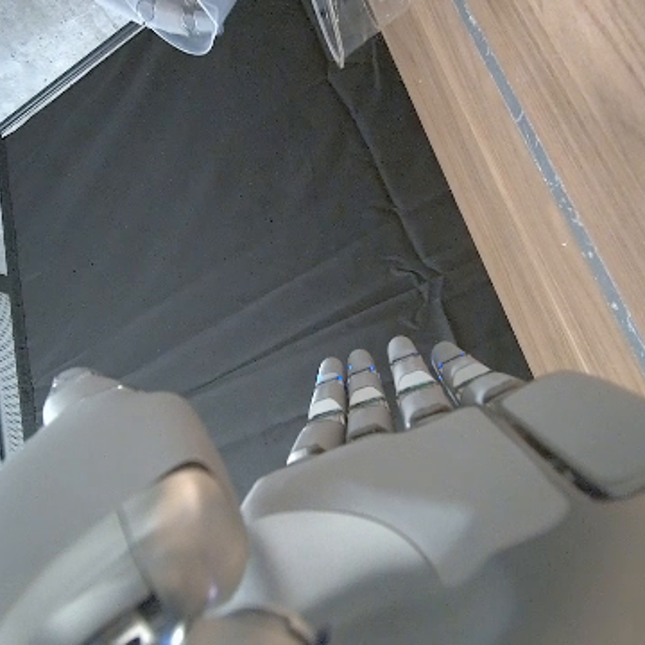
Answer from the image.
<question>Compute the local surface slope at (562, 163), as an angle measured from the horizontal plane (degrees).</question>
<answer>Approximately 0 deg</answer>
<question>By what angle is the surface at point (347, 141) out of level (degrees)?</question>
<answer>Approximately 87 deg</answer>
